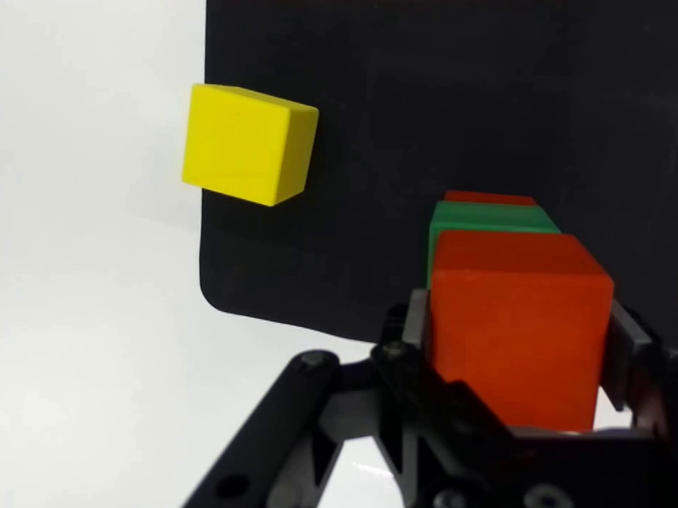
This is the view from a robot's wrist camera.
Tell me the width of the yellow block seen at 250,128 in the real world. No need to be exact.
0.06 m
